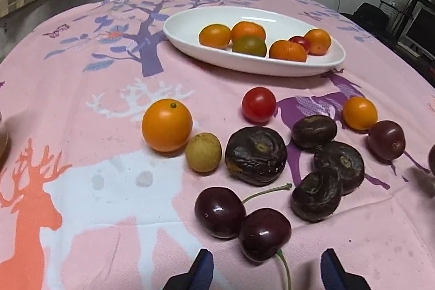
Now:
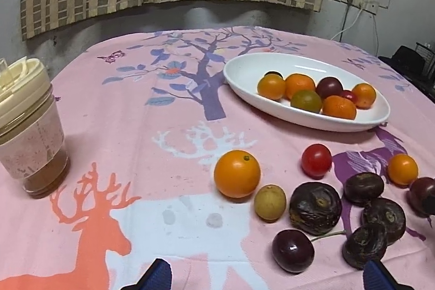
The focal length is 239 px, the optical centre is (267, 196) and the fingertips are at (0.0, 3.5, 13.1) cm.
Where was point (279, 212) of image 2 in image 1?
[214, 162]
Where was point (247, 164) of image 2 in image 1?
[174, 112]
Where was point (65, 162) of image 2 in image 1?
[5, 144]
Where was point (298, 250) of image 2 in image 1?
[224, 212]
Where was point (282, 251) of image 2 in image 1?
[206, 214]
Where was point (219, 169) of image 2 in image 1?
[146, 122]
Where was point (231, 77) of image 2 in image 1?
[171, 31]
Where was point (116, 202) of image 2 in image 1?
[48, 174]
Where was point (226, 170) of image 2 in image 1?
[153, 122]
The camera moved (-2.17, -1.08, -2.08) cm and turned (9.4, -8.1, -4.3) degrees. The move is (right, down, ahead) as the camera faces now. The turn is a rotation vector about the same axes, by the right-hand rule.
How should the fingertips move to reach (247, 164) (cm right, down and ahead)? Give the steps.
Same point in image 1: (174, 112)
Lens distortion: too large to triangulate
Depth by eye ~ 17.7 cm
Right of the camera = (x - centre x) * depth / focal length = (247 - 267) * 17.7 / 239 = -1.5 cm
Down from the camera = (y - centre y) * depth / focal length = (164 - 196) * 17.7 / 239 = -2.4 cm
From the fingertips = (right, down, depth) - fingertips = (-1.5, -2.4, 17.7) - (0.0, 3.5, 13.1) = (-1.5, -5.9, 4.6) cm
Is that point where the fingertips would close? no
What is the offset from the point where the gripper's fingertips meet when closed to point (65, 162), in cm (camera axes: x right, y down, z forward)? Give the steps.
Same point in image 1: (5, 144)
Lens distortion: too large to triangulate
Depth by eye ~ 17.7 cm
Right of the camera ~ -20.6 cm
Down from the camera ~ -3.4 cm
From the fingertips = (right, down, depth) - fingertips = (-20.6, -3.4, 17.7) - (0.0, 3.5, 13.1) = (-20.6, -6.9, 4.6) cm
Is that point where the fingertips would close? no
